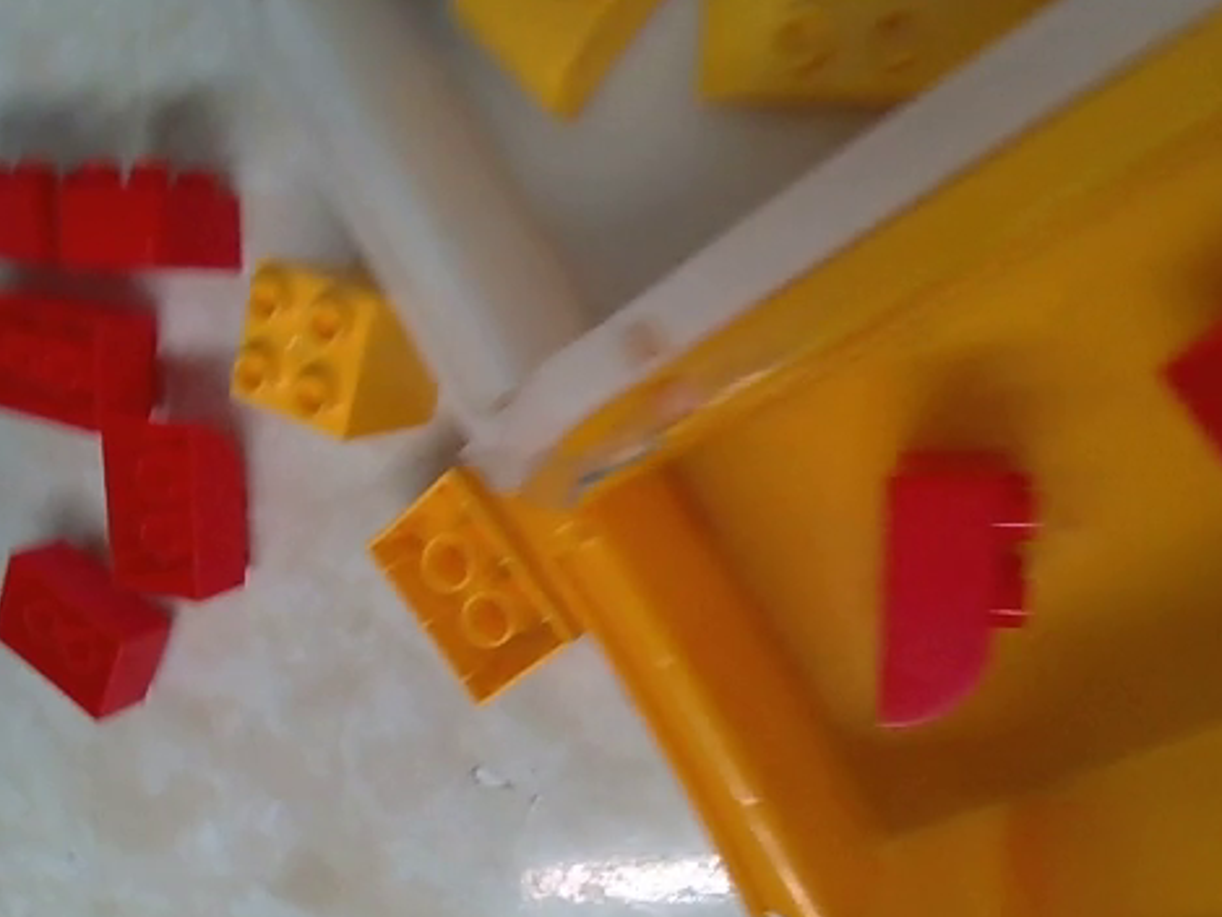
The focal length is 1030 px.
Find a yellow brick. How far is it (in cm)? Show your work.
Location: (326, 358)
Endpoints: (317, 425), (364, 284)
Size in pixels = √((364 − 317)² + (425 − 284)²) = 149 px
True size ≈ 3.1 cm
Depth = focal length × true size ÷ size in pixels = 1030 × 3.1 ÷ 149 = 21.4 cm
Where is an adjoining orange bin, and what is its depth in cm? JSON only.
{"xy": [1132, 806], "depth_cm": 19.2}
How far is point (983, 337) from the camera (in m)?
0.196
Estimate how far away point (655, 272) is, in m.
0.221
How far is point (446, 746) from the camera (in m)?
0.280
